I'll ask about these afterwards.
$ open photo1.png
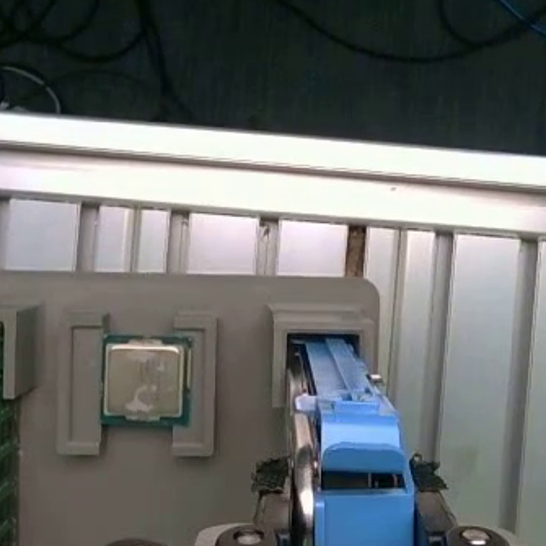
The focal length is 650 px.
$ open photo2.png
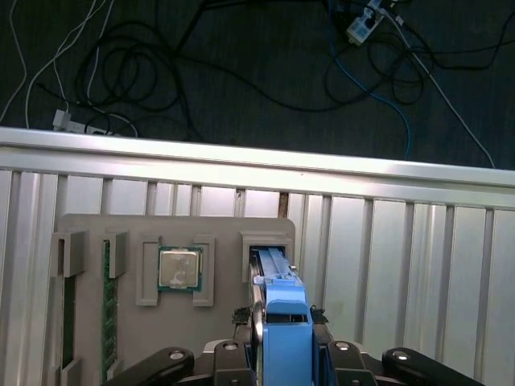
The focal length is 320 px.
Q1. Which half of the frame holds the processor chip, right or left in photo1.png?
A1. Left

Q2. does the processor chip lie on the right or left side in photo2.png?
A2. Left

